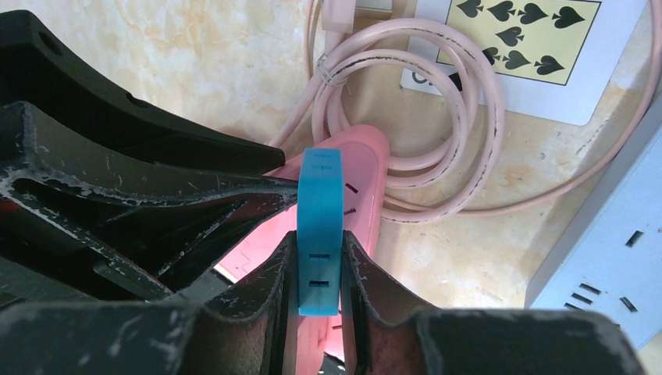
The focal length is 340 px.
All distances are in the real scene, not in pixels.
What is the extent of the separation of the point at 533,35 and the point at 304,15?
120mm

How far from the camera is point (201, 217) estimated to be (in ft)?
0.46

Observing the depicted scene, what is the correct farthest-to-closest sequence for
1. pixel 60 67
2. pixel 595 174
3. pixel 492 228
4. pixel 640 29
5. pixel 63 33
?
pixel 63 33, pixel 492 228, pixel 595 174, pixel 640 29, pixel 60 67

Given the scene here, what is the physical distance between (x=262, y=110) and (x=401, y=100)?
99 millimetres

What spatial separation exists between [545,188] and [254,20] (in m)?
0.19

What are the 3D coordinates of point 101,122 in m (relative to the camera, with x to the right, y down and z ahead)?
(-0.083, -0.024, 0.121)

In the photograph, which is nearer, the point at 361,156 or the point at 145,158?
the point at 145,158

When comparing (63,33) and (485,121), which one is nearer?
(485,121)

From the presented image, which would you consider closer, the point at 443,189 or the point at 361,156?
the point at 361,156

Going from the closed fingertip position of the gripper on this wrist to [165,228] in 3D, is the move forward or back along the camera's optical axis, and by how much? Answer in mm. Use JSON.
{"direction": "back", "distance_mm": 18}

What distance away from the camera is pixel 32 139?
75 millimetres

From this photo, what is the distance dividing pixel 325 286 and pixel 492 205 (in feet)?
0.35

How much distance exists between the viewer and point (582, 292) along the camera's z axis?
0.15 metres

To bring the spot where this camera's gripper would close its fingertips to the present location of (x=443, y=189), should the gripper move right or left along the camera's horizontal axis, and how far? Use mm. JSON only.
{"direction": "right", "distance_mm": 68}

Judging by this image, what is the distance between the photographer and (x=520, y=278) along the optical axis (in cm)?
18.8

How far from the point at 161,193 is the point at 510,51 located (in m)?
0.16

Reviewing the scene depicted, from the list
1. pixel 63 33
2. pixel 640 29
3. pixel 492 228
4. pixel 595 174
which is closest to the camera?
pixel 640 29

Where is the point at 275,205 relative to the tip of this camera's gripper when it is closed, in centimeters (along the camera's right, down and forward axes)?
(-2.4, -1.3, 1.8)

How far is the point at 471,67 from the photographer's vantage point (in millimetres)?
160

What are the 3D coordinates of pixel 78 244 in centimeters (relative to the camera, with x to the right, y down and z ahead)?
(-7.7, 1.7, 10.2)

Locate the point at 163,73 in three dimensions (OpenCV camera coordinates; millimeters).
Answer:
(-134, -93, 268)

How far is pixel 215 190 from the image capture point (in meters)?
0.13

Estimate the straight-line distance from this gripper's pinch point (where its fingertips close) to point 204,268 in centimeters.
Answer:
5.8

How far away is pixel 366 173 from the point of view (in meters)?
0.16

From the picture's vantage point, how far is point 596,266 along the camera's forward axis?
0.14 metres

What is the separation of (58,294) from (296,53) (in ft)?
0.55

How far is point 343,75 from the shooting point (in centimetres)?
18.0
